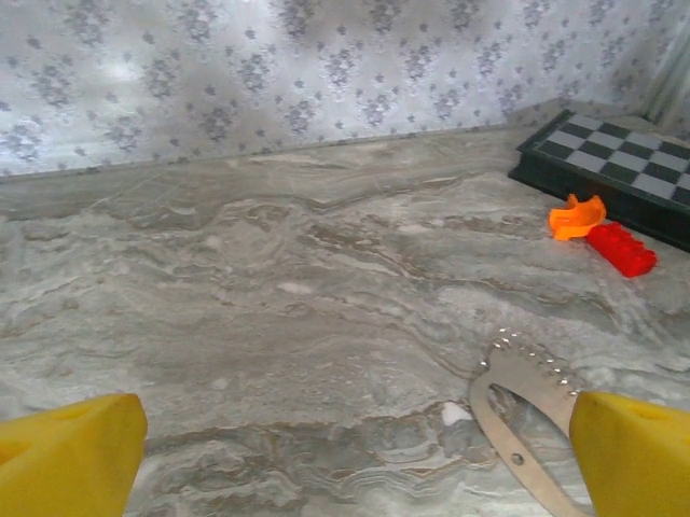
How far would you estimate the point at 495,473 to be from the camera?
28.5 cm

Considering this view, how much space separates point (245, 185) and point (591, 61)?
23.46 inches

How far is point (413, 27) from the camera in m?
0.564

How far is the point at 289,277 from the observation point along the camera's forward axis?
0.412 meters

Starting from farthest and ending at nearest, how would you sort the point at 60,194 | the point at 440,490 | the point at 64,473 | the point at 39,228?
the point at 60,194 > the point at 39,228 > the point at 440,490 > the point at 64,473

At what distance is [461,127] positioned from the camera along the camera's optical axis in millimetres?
691

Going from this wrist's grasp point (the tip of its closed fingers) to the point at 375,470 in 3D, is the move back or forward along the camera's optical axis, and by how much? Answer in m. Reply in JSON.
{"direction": "forward", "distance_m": 0.191}

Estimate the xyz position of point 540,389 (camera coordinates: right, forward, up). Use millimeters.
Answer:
(151, 334, -103)

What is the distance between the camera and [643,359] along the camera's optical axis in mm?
358

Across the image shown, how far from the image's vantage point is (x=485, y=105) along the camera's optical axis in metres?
0.677

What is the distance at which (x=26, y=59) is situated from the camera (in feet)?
1.516

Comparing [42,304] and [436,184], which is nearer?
[42,304]

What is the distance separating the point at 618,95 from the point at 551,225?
44.4cm

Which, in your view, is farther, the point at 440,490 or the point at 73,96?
the point at 73,96

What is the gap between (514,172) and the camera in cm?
56.3

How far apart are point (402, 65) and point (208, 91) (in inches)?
10.52

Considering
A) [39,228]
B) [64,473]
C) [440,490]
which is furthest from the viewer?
[39,228]

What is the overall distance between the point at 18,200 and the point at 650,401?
663 millimetres

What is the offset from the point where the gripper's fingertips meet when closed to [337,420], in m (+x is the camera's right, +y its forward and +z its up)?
(-0.010, 0.215, -0.083)

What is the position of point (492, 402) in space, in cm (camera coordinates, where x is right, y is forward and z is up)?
(10.9, 32.4, -11.0)

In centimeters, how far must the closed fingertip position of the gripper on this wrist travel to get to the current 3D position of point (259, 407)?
24.2

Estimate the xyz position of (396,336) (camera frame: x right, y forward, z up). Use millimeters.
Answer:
(40, 365, -67)

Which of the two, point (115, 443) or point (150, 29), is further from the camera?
point (150, 29)

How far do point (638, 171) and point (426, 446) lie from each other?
1.447 feet

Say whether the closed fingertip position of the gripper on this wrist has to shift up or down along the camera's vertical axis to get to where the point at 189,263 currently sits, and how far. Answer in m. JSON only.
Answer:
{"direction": "up", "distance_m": 0.031}

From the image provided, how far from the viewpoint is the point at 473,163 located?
0.592 m

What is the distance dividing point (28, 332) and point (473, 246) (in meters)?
0.425
